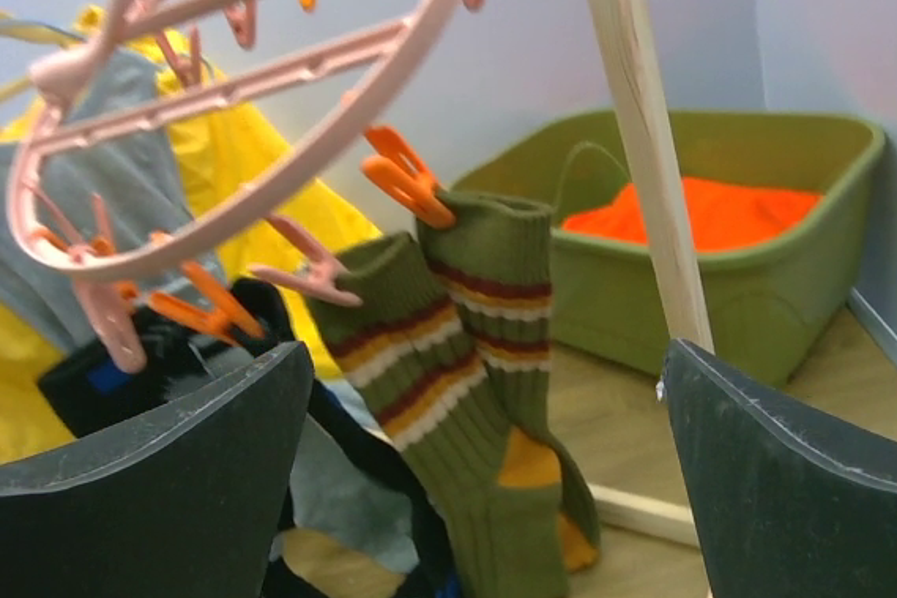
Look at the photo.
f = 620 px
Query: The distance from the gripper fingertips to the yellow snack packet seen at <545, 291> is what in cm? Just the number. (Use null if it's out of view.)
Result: null
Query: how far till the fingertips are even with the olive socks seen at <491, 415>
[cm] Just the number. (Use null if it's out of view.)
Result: 9.8
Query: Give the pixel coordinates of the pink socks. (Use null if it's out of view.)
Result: null
